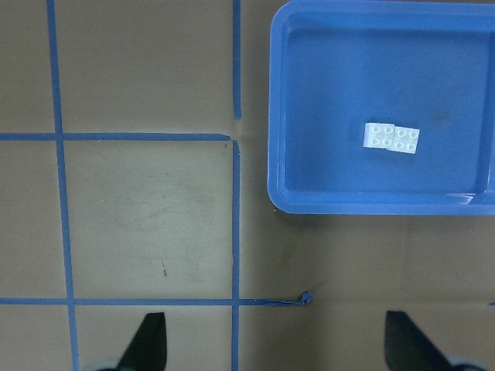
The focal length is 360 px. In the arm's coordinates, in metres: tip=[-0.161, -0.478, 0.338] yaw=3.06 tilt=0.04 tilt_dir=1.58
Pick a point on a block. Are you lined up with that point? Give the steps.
Block: pixel (379, 134)
Spot straight below the gripper: (257, 190)
Gap right in the picture ≈ 0.160 m
Gap up in the picture ≈ 0.077 m
Picture right, in the arm's axes = (cos(yaw), sin(yaw)) = (cos(3.06), sin(3.06)) = (-0.997, 0.082)
Picture up, in the arm's axes = (-sin(yaw), cos(yaw)) = (-0.082, -0.997)
Move = gap right * picture right + gap up * picture up = 0.160 * (-0.997, 0.082) + 0.077 * (-0.082, -0.997) = (-0.166, -0.064) m
New position = tip + move = (-0.161, -0.478) + (-0.166, -0.064) = (-0.327, -0.542) m
Distance to move = sqrt((-0.166)^2 + (-0.064)^2) = 0.178 m
Lined up (within 0.02 m)? 0.178 >= 0.02, so no
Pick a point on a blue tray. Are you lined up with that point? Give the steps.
Blue tray: pixel (410, 65)
Spot straight below the gripper: (257, 190)
Gap right in the picture ≈ 0.205 m
Gap up in the picture ≈ 0.168 m
Picture right, in the arm's axes = (cos(yaw), sin(yaw)) = (cos(3.06), sin(3.06)) = (-0.997, 0.082)
Picture up, in the arm's axes = (-sin(yaw), cos(yaw)) = (-0.082, -0.997)
Move = gap right * picture right + gap up * picture up = 0.205 * (-0.997, 0.082) + 0.168 * (-0.082, -0.997) = (-0.218, -0.151) m
New position = tip + move = (-0.161, -0.478) + (-0.218, -0.151) = (-0.379, -0.629) m
Distance to move = sqrt((-0.218)^2 + (-0.151)^2) = 0.265 m
Lined up (within 0.02 m)? 0.265 >= 0.02, so no
